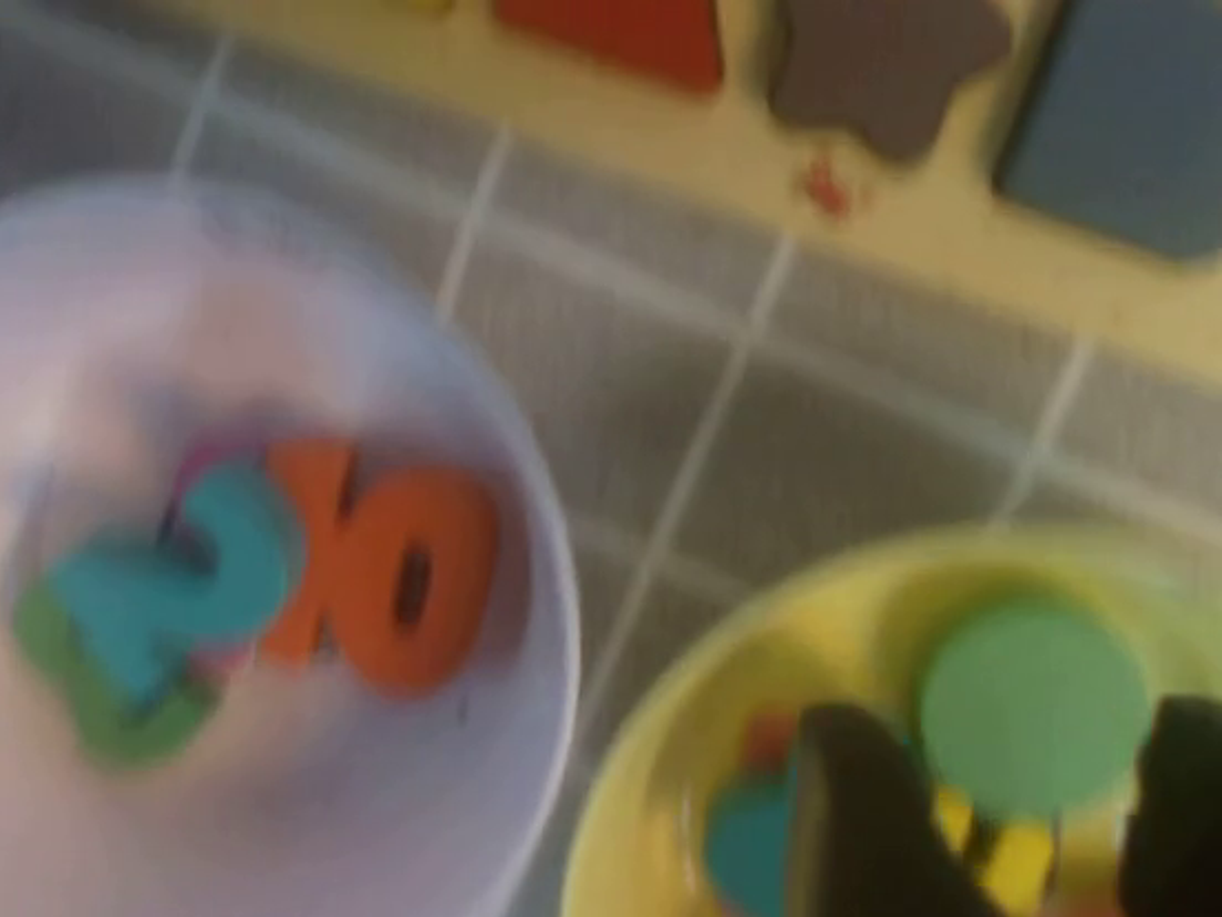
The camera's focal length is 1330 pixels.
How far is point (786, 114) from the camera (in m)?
0.200
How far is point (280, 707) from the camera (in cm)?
24.3
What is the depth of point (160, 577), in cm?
21.4
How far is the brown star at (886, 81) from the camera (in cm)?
19.2
